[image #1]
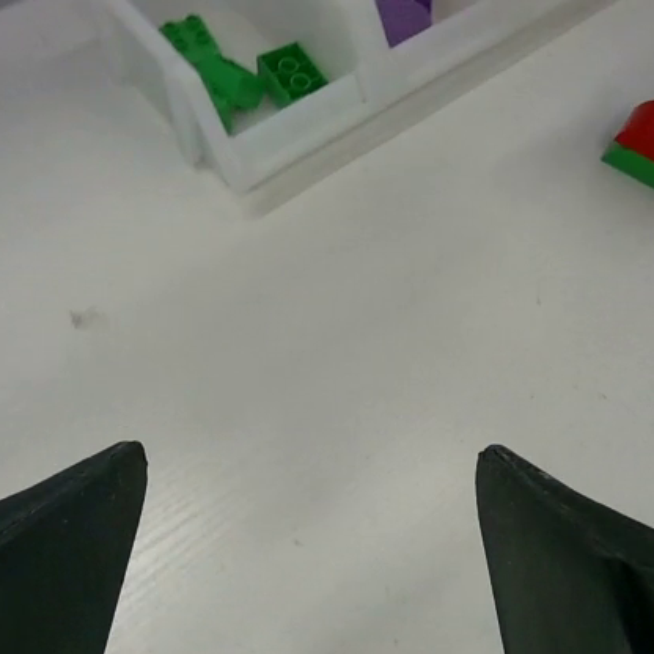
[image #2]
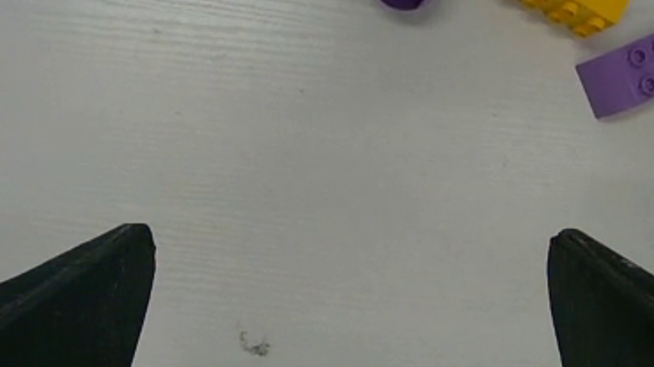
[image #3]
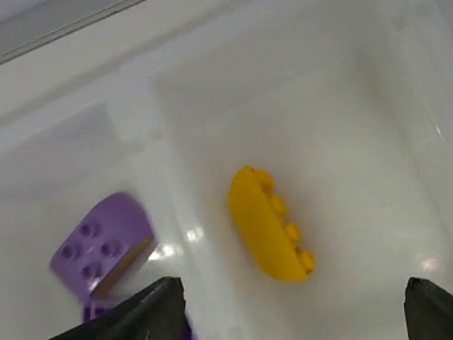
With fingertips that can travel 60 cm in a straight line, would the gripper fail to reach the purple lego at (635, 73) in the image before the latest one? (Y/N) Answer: N
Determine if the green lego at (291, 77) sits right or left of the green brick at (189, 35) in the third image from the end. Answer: right
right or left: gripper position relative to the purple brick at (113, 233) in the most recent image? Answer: right
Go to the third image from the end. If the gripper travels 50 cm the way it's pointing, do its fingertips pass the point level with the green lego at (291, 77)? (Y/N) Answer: Y
